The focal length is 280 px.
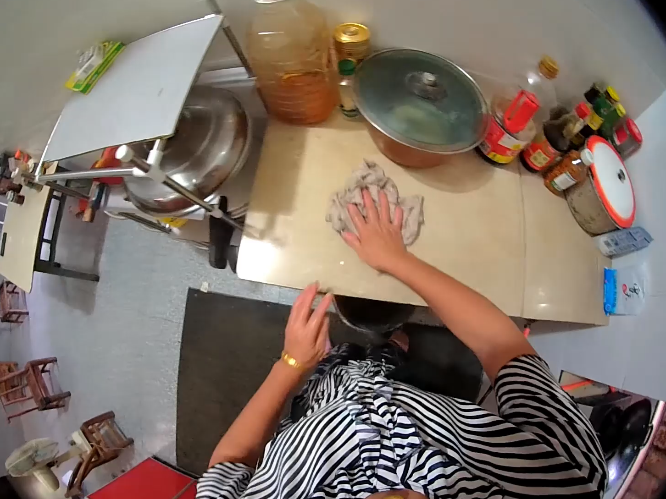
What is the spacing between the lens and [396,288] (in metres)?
0.501

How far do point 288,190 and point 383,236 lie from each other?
21.1cm

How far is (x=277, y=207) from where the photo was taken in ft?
1.802

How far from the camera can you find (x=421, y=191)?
536 millimetres

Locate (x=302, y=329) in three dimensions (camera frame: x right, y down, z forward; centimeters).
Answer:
(-4.6, 12.7, 43.2)

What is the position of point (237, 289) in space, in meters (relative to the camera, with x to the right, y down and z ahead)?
(-0.447, 0.189, 1.259)

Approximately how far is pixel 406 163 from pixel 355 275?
242 mm

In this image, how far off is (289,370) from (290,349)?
0.121 feet

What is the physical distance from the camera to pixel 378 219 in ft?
1.666

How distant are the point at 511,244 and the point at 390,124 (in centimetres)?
35.2

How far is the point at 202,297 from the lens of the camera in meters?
1.270

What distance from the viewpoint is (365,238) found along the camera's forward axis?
49.5 centimetres

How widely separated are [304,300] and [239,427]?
0.232 meters

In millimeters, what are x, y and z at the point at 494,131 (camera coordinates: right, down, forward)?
(323, -228, 449)

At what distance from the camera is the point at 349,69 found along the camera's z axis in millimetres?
443

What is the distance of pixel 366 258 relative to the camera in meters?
0.482

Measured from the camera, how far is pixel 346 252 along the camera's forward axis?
528 millimetres

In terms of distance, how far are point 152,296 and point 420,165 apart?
1430 millimetres
